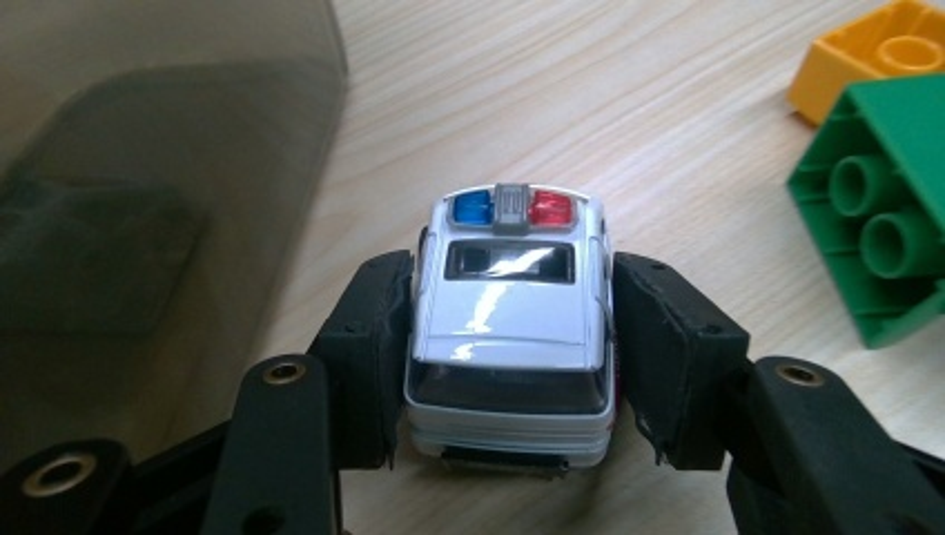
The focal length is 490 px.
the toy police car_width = 3 centimetres.
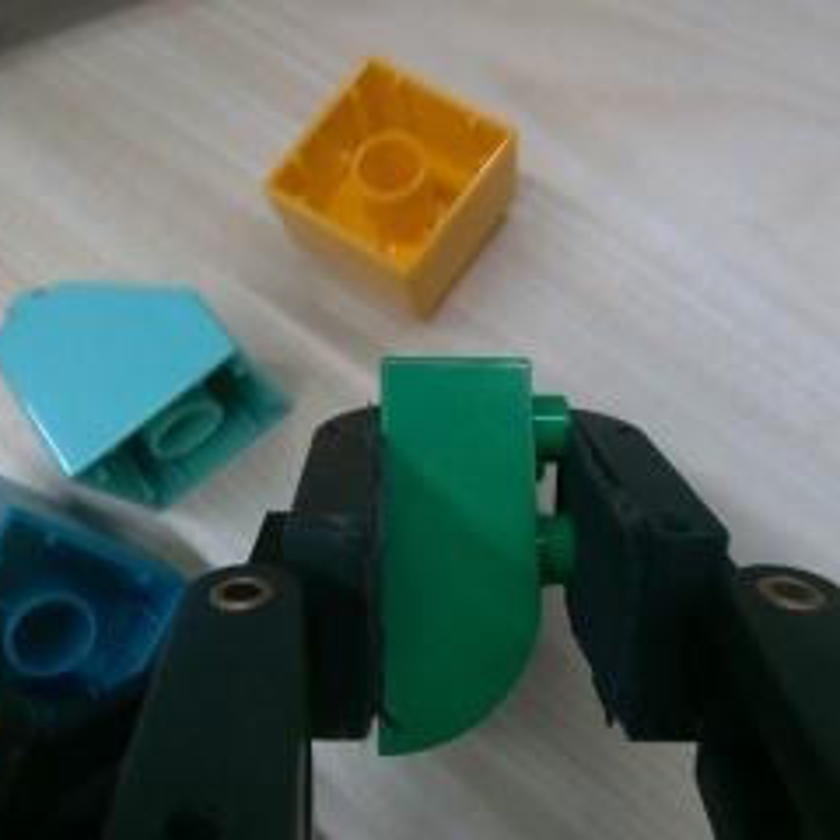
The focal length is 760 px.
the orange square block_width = 4 centimetres.
